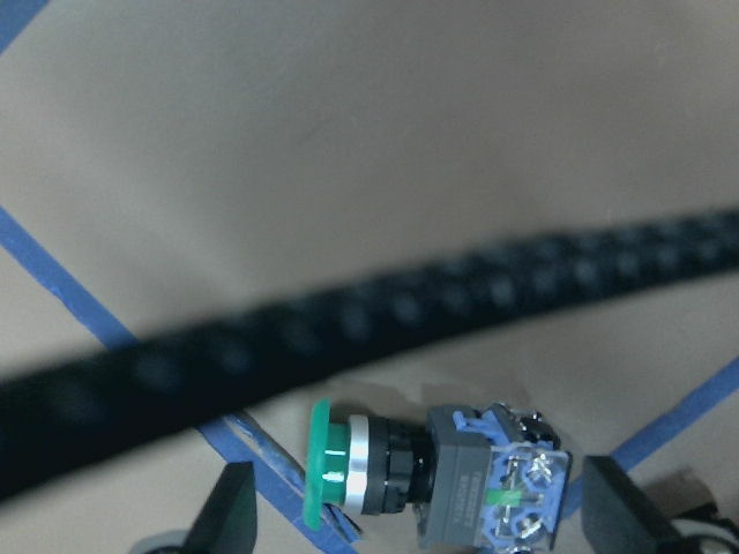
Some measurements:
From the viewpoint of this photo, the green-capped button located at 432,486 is 16.3 cm away.
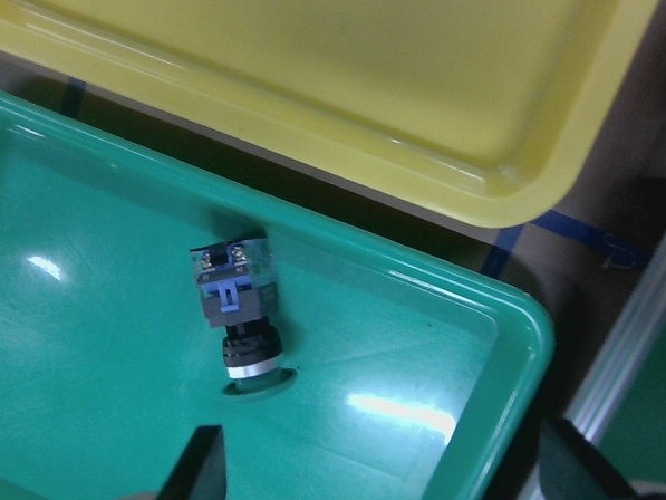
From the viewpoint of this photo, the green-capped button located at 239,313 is 24.6 cm away.
